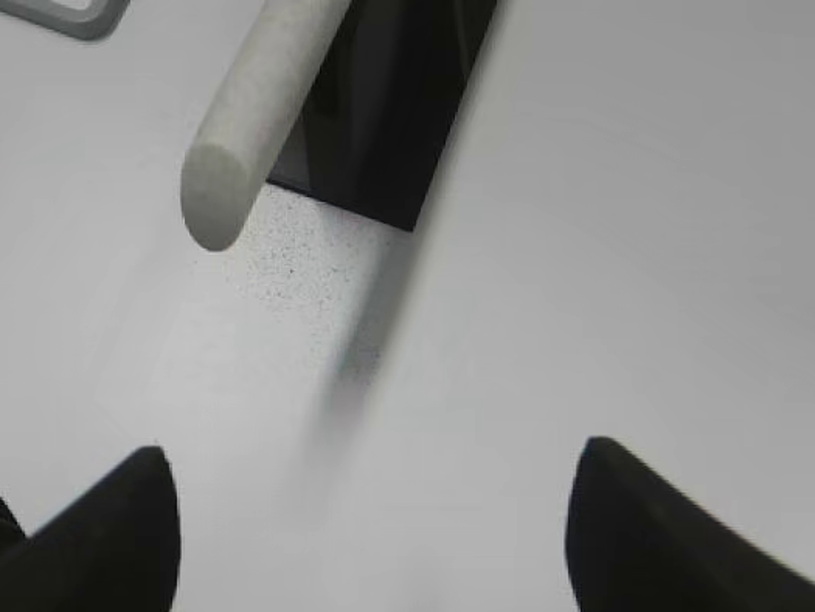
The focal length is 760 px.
Estimate the sideways and vertical offset of the handle @ (261,97) from the gripper's line of sight.
(A) right 2.7 centimetres and up 5.1 centimetres (B) right 2.7 centimetres and down 5.1 centimetres (C) left 2.7 centimetres and up 5.1 centimetres (D) left 2.7 centimetres and down 5.1 centimetres
=> (C)
if the hand moves 20 centimetres straight ahead, does it still fall short of the handle @ (261,97)
(A) No (B) Yes
=> (A)
